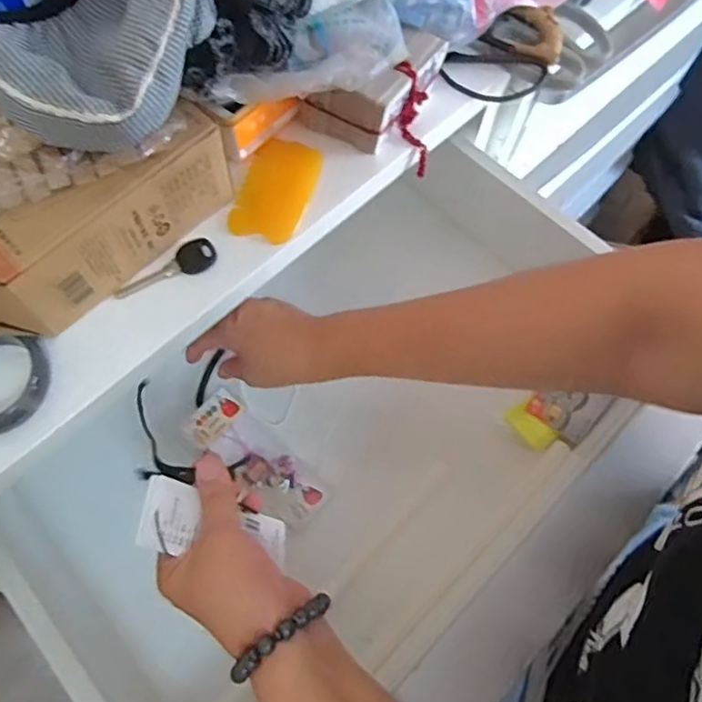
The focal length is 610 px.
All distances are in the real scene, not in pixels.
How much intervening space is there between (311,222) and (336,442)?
0.662ft

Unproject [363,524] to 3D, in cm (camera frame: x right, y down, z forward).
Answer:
(0.9, 14.7, 53.3)

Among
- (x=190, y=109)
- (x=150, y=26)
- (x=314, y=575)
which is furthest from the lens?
(x=314, y=575)

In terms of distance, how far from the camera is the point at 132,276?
41.9 cm

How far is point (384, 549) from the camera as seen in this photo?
52.8 cm

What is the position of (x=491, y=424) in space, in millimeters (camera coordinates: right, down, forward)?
(126, 65, 564)

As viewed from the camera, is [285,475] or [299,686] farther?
[285,475]

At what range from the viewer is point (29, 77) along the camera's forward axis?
0.305 metres

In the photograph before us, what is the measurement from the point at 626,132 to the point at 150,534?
1.019m

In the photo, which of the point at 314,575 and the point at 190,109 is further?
the point at 314,575

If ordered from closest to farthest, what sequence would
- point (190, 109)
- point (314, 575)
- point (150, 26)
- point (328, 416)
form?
point (150, 26)
point (190, 109)
point (314, 575)
point (328, 416)

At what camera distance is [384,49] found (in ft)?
1.347

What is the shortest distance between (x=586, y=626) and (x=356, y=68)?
0.380m

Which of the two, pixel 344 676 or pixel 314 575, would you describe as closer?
pixel 344 676

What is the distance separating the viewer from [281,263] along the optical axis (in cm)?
44.4

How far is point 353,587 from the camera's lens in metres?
0.510

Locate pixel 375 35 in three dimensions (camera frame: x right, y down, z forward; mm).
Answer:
(17, -219, 409)

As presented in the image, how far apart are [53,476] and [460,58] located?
494 millimetres

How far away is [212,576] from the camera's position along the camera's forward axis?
35.1 centimetres

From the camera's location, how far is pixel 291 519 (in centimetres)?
52.2

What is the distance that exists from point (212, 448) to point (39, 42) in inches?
13.34

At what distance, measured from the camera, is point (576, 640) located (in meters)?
0.384

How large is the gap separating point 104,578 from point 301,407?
0.705 feet
